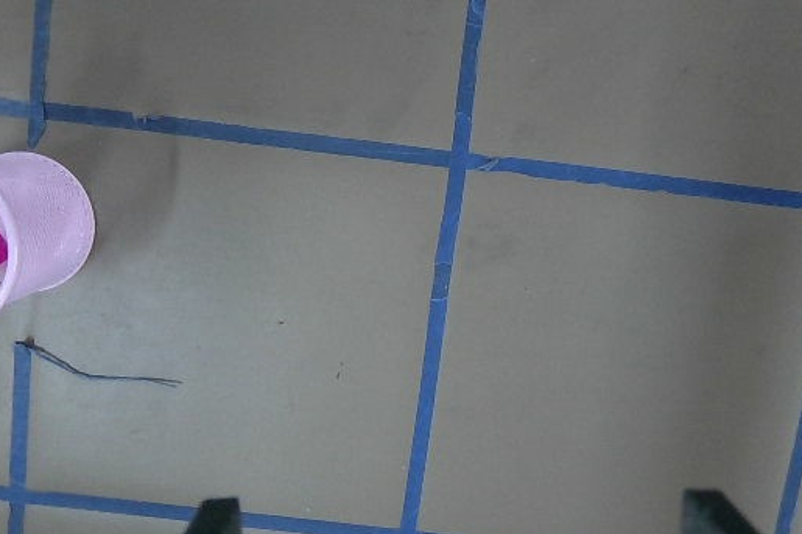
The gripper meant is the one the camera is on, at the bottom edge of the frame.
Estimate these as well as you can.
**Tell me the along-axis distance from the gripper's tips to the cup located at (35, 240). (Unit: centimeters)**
Roughly 19.5 centimeters.

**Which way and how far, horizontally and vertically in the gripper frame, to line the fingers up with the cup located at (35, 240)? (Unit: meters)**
0.191 meters to the left and 0.041 meters up.

